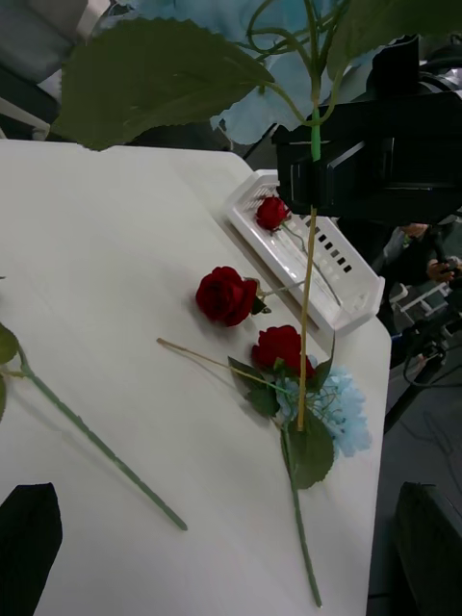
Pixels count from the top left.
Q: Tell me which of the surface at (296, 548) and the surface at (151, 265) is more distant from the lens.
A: The surface at (151, 265)
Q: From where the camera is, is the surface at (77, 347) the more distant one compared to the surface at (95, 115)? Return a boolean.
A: True
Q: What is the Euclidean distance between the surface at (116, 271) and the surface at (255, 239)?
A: 34.7cm
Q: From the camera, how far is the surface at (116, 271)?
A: 48.2cm
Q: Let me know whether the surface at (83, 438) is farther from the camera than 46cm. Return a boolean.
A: False
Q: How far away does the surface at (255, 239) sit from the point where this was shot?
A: 75.4cm
